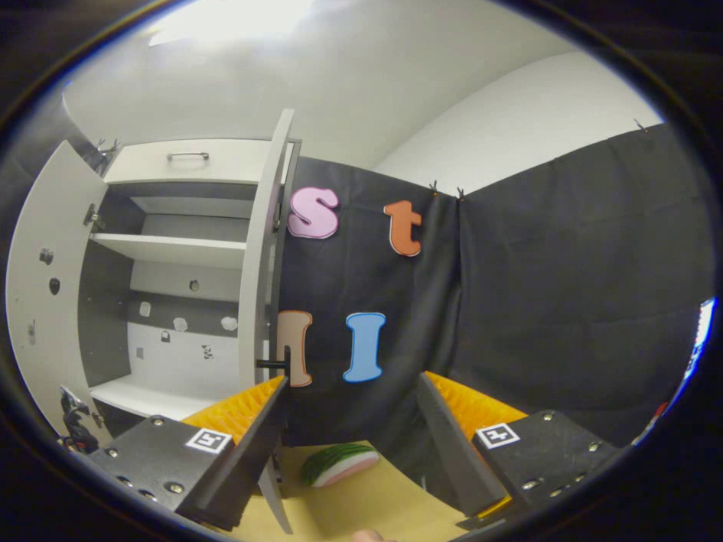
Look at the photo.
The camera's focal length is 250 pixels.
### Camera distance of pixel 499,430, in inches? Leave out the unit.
2.6

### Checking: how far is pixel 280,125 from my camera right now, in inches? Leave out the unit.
10.2

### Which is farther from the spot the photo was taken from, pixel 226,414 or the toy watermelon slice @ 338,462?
toy watermelon slice @ 338,462

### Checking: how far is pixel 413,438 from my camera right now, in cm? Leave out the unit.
90.6

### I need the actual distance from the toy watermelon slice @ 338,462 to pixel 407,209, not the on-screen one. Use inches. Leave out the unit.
46.1

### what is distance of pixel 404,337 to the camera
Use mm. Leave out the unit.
973

